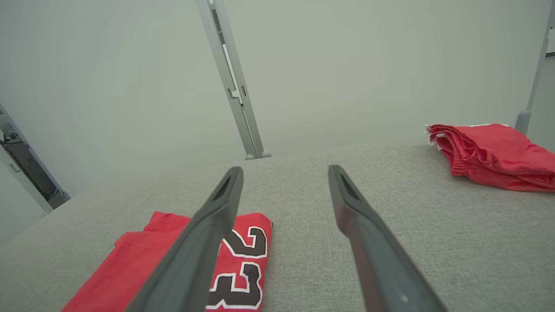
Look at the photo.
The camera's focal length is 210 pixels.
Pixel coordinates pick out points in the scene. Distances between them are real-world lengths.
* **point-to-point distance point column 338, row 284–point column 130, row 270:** 22.2 cm
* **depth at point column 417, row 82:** 68.9 cm
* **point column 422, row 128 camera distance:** 75.0 cm
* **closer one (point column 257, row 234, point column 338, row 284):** Point column 338, row 284
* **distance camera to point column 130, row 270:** 22.8 cm
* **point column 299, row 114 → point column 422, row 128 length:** 44.1 cm
